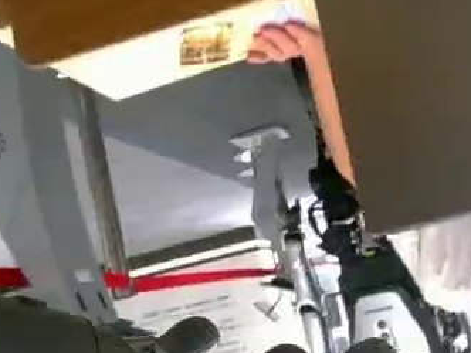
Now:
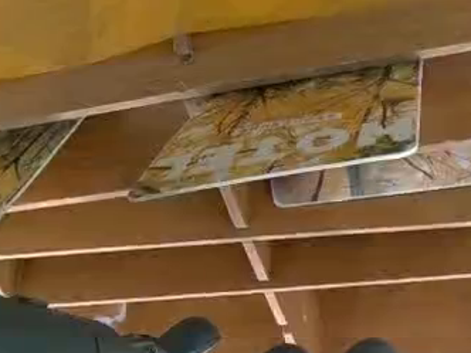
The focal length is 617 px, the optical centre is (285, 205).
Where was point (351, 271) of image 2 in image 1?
out of view
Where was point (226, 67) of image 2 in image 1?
out of view
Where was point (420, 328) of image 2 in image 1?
out of view
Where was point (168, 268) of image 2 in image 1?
out of view
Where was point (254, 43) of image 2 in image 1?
out of view
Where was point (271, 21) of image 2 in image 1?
out of view
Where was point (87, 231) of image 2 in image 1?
out of view
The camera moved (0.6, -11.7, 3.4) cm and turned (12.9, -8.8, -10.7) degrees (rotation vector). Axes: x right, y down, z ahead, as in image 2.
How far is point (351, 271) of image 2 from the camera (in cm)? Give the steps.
Same point in image 1: out of view, so can't triangulate
Depth by eye ≈ 20.5 cm
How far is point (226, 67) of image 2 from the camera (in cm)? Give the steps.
Same point in image 1: out of view, so can't triangulate
Depth by eye ≈ 15.7 cm
